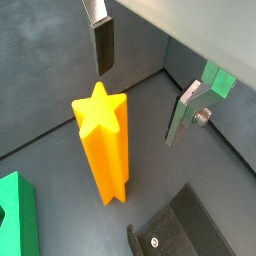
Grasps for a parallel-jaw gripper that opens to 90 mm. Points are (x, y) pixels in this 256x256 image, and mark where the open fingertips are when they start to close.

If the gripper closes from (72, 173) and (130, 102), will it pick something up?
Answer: Yes

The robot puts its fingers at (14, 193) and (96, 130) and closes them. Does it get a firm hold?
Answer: No

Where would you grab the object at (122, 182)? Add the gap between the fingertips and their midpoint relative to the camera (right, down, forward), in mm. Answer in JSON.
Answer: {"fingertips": [[70, 142], [137, 120]], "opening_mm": 75, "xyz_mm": [-22, 2, 172]}

